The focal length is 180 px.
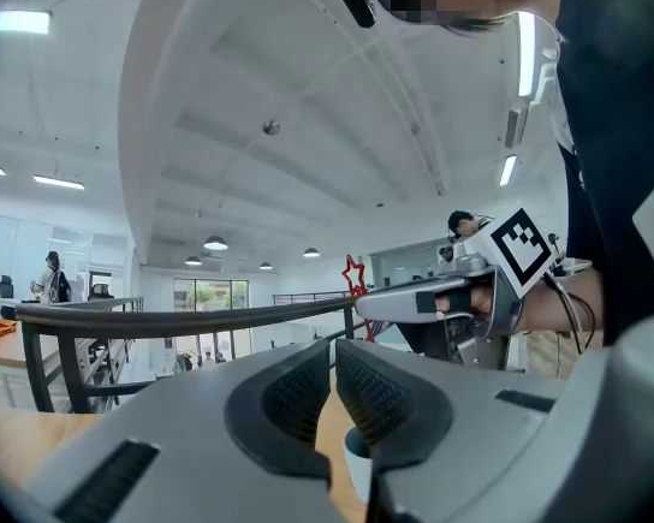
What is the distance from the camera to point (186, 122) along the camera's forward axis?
81.04 inches

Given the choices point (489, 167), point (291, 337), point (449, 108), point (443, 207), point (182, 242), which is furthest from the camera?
point (291, 337)

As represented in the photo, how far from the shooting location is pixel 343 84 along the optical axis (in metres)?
1.84

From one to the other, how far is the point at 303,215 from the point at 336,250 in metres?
1.85

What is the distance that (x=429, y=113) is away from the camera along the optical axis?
2.06m

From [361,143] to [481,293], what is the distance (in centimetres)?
378.3

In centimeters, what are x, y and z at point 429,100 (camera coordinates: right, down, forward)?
(154.5, -241.2, 191.0)

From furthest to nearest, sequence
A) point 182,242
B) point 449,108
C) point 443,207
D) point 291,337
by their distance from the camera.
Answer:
point 291,337, point 182,242, point 443,207, point 449,108

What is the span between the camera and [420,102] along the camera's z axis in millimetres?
1862

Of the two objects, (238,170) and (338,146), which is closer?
(338,146)

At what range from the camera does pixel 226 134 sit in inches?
99.39

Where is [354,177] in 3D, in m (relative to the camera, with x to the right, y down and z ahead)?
(0.681, -2.134, 4.290)

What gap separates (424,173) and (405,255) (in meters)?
2.76

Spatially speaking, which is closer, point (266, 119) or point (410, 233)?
point (266, 119)

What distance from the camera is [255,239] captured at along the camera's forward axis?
23.887ft

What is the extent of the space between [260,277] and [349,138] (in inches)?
290.04

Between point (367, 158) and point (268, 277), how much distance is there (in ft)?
23.70

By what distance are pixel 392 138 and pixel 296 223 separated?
14.656 feet

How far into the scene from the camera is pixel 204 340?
723.1 centimetres

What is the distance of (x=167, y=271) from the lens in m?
5.72

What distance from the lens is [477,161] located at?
3187 millimetres

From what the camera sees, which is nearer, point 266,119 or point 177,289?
point 266,119

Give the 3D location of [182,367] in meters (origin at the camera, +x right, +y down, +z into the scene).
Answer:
(-6.276, 4.701, 6.237)
